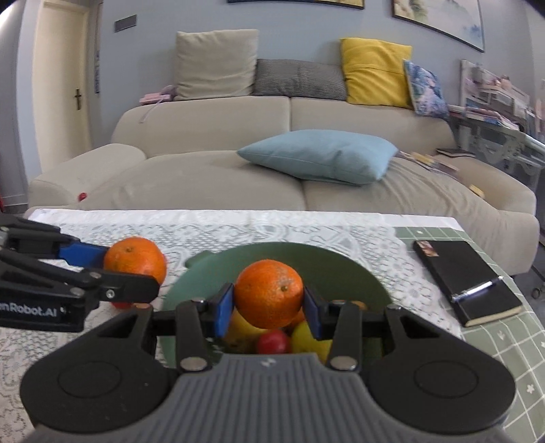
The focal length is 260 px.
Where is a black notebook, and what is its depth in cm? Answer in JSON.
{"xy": [466, 279], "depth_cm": 31.1}
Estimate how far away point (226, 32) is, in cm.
105.1
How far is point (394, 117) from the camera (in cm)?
114.8
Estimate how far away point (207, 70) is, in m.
1.14
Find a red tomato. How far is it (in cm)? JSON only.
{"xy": [274, 342], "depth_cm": 20.0}
